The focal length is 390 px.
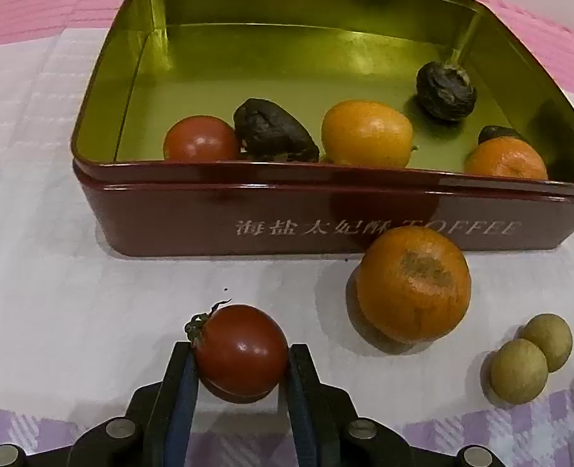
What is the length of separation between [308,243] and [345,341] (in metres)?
0.039

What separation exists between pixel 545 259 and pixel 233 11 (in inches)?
9.33

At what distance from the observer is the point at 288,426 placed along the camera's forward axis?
118mm

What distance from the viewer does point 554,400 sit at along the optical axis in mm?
133

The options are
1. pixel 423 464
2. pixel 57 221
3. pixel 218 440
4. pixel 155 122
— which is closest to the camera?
pixel 423 464

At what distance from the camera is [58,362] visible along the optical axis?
0.115 metres

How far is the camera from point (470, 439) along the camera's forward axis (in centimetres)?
12.2

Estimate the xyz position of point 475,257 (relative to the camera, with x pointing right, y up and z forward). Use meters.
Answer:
(0.087, -0.010, 0.164)

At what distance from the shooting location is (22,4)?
248 millimetres

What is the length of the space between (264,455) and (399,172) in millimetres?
99

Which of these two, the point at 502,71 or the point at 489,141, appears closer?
the point at 489,141

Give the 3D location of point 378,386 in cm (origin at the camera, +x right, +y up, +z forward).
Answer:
(3.4, -5.4, 12.9)

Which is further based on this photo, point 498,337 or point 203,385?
point 498,337

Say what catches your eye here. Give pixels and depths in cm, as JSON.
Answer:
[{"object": "red tomato", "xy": [242, 351], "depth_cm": 10.3}, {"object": "dark red tin", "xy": [364, 219], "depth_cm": 13.3}]

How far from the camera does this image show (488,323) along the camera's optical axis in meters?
0.148

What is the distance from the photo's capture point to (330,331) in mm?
137

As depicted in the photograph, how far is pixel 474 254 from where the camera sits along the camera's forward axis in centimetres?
16.5

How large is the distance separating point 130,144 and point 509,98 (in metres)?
0.233
